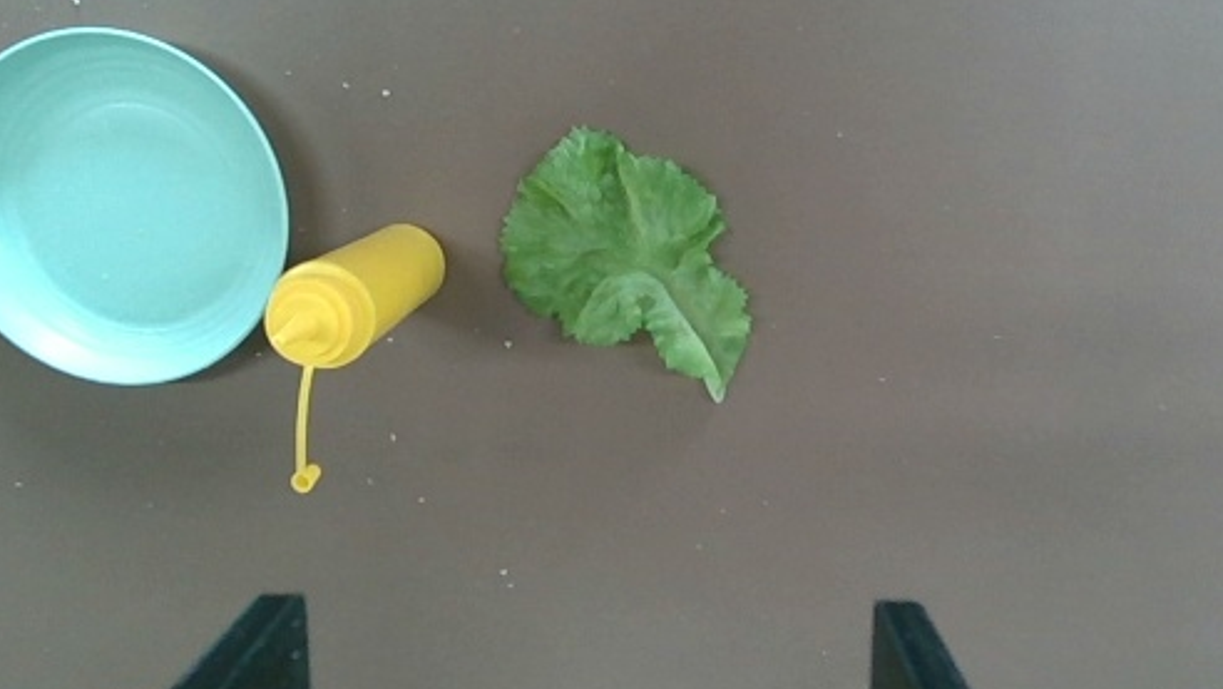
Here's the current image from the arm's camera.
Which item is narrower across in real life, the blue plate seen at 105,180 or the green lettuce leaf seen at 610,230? The green lettuce leaf
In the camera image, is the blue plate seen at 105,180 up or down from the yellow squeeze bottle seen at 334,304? Up
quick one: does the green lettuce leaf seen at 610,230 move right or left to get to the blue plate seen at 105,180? Left
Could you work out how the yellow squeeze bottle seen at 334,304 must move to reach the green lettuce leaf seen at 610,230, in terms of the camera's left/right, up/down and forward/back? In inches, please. Right 4 inches, up 1 inch and forward 5 inches
